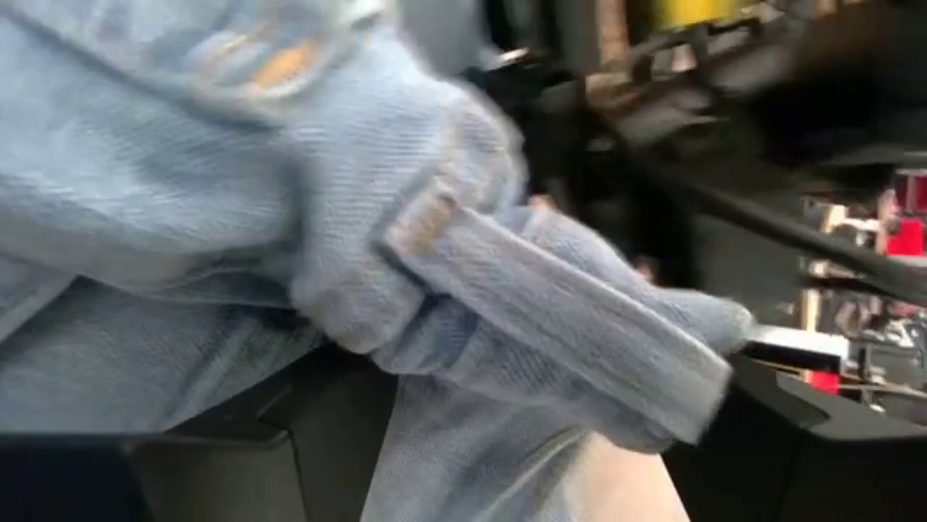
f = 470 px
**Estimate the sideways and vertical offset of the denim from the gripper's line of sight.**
4.4cm to the left and 4.2cm up to line up with the denim.

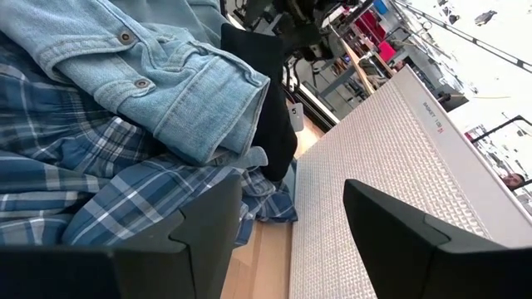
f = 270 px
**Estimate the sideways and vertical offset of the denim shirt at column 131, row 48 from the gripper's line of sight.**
10.1cm to the left and 5.5cm up to line up with the denim shirt at column 131, row 48.

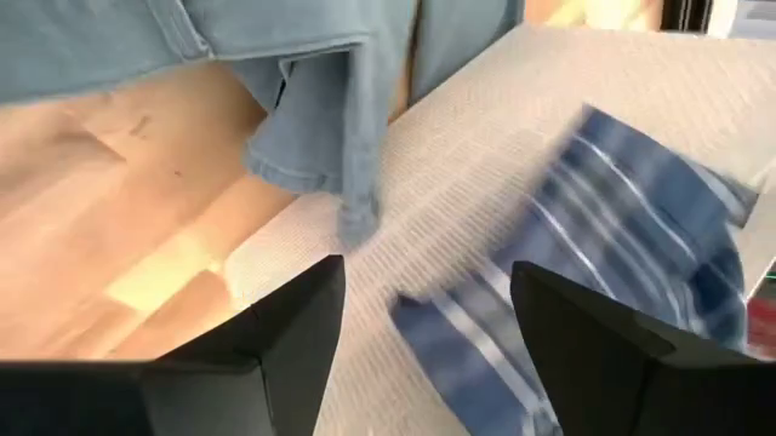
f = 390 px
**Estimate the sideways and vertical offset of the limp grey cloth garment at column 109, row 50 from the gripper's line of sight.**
13.7cm to the left and 6.4cm up to line up with the limp grey cloth garment.

